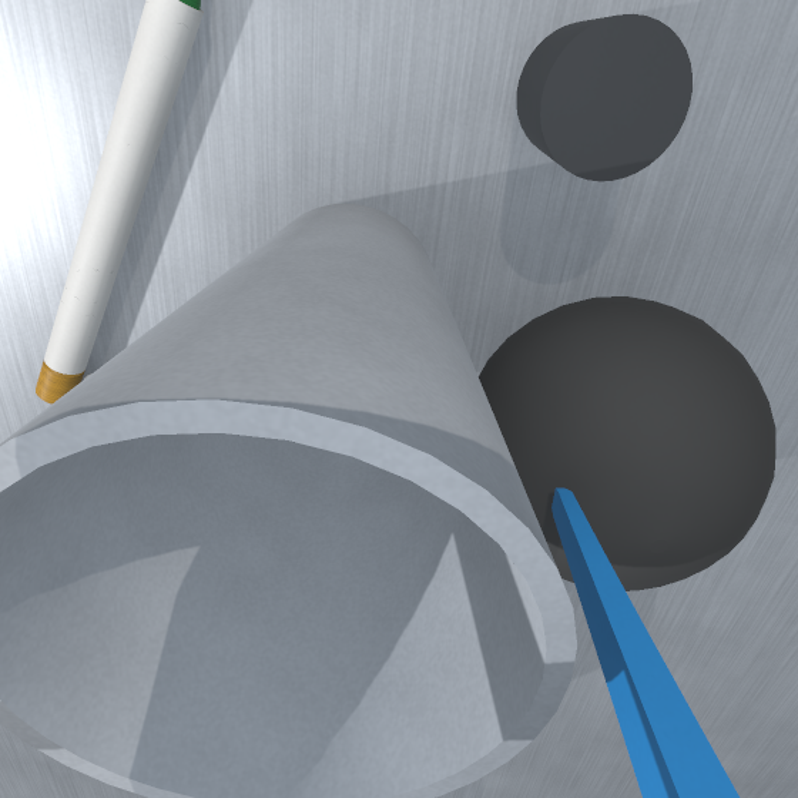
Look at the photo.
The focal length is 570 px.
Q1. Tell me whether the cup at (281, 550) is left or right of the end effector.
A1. left

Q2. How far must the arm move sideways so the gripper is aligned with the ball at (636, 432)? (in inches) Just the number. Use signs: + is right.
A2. +2.1

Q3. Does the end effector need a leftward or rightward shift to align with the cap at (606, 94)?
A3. right

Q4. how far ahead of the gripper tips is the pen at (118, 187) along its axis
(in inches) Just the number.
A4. 2.0

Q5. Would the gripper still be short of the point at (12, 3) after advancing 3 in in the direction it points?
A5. nope

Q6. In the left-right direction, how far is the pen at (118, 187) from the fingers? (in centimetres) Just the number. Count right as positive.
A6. -5.3

